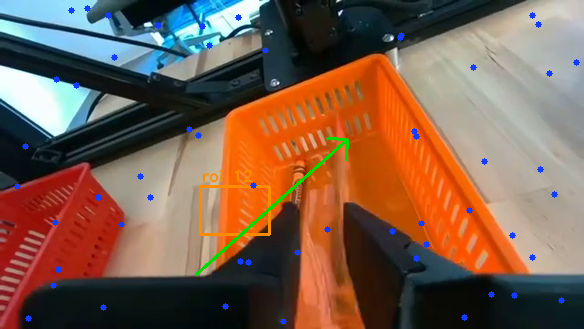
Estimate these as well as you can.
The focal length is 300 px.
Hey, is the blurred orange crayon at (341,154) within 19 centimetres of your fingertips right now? Yes
